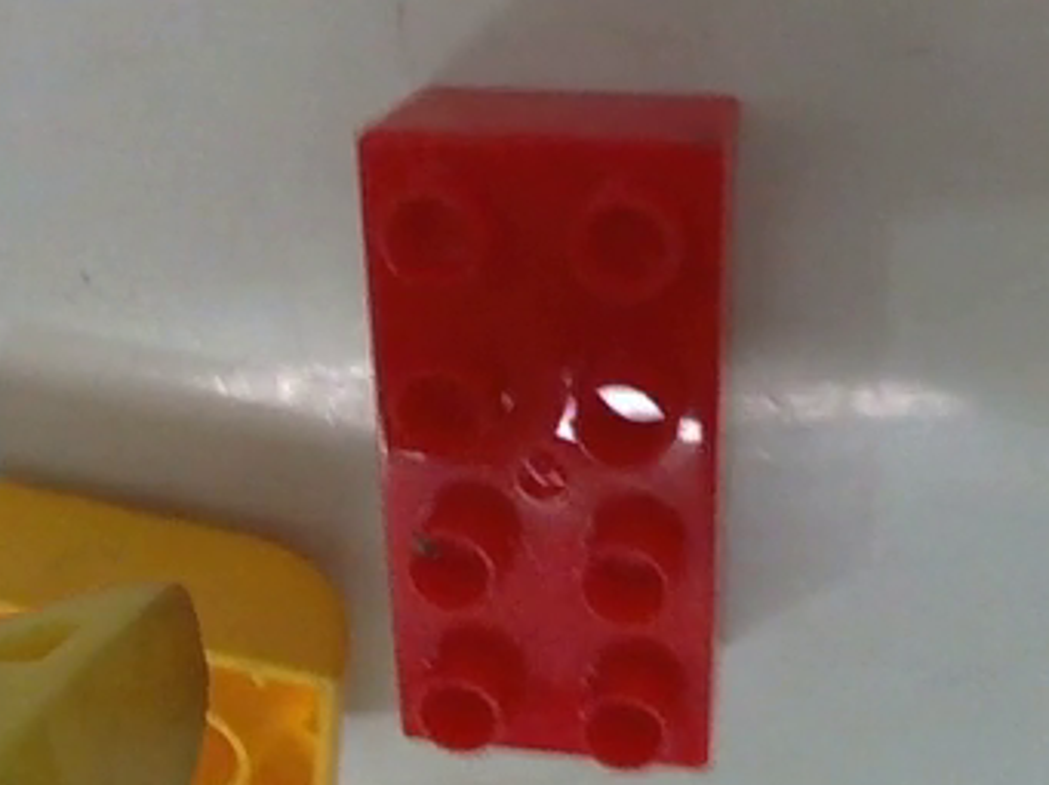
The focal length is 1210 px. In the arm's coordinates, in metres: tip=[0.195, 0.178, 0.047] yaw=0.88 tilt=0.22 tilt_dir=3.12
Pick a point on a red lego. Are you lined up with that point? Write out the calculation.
Red lego: pixel (552, 420)
Going straight down, the gripper lands at: (665, 556)
Gap right in the picture ≈ -0.010 m
Gap up in the picture ≈ 0.012 m
Picture right, in the arm's axes = (cos(yaw), sin(yaw)) = (cos(0.88), sin(0.88)) = (0.637, 0.771)
Picture up, in the arm's axes = (-sin(yaw), cos(yaw)) = (-0.771, 0.637)
Move = gap right · picture right + gap up · picture up = -0.010 · (0.637, 0.771) + 0.012 · (-0.771, 0.637) = (-0.016, 0.000) m
Goal = tip + move = (0.195, 0.178) + (-0.016, 0.000) = (0.179, 0.178) m
Length of the move = √((-0.016)² + 0.000²) = 0.016 m
Lined up (within 0.02 m)? 0.016 < 0.02, so yes
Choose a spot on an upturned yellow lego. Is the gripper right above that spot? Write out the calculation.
Upturned yellow lego: pixel (53, 697)
Going straight down, the gripper lands at: (665, 556)
Gap right in the picture ≈ -0.033 m
Gap up in the picture ≈ 0.010 m (measured in the arm's xy plane; from this camera angle, the point appears below the landing spot)
Picture right, in the arm's axes = (cos(yaw), sin(yaw)) = (cos(0.88), sin(0.88)) = (0.637, 0.771)
Picture up, in the arm's axes = (-sin(yaw), cos(yaw)) = (-0.771, 0.637)
Move = gap right · picture right + gap up · picture up = -0.033 · (0.637, 0.771) + 0.010 · (-0.771, 0.637) = (-0.029, -0.019) m
Goal = tip + move = (0.195, 0.178) + (-0.029, -0.019) = (0.166, 0.159) m
Length of the move = √((-0.029)² + (-0.019)²) = 0.035 m
Lined up (within 0.02 m)? 0.035 ≥ 0.02, so no
